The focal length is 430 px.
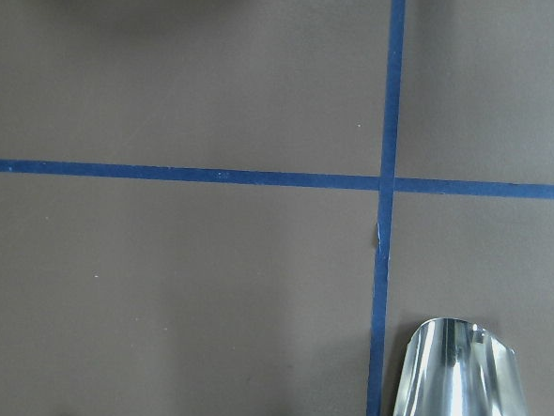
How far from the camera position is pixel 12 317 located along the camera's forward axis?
34.1cm

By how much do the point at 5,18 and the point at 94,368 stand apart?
0.919ft

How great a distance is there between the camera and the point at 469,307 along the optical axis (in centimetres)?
31.3

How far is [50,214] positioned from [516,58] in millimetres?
365

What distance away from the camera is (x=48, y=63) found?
335mm

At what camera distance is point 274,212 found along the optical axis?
32.3 centimetres

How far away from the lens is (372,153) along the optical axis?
316 millimetres

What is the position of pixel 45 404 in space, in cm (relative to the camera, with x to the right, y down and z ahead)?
(-18.1, 15.3, 34.0)

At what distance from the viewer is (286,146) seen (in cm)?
32.1

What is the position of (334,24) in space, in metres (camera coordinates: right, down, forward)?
(0.042, -0.134, 0.317)

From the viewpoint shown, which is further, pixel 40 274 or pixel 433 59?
pixel 40 274

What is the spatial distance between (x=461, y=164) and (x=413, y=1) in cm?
12.3

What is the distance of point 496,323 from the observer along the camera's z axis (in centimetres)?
31.2

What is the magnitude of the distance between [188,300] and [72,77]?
0.629 feet

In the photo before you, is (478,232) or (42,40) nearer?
(478,232)

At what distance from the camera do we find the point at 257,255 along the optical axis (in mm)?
324

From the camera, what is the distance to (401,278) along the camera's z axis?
1.037 feet

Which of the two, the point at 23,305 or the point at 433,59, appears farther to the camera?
the point at 23,305

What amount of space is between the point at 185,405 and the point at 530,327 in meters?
0.26

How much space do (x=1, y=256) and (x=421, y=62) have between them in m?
0.35

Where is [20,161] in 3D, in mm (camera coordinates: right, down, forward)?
(-199, -36, 338)
